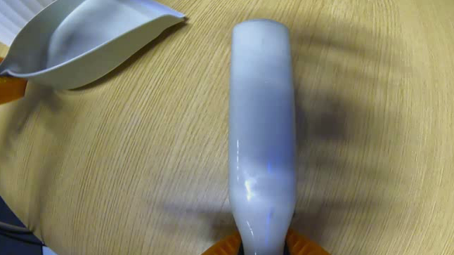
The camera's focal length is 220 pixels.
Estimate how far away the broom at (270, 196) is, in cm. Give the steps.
Physical size: about 3.5 cm
Edge pixels: (229, 196), (295, 196)
Size in pixels = 295 - 229 = 66 px
Depth = focal length * physical size / size in pixels = 220 * 3.5 / 66 = 11.7 cm
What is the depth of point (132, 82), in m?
0.171
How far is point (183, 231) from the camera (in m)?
0.144
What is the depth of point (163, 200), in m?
0.149
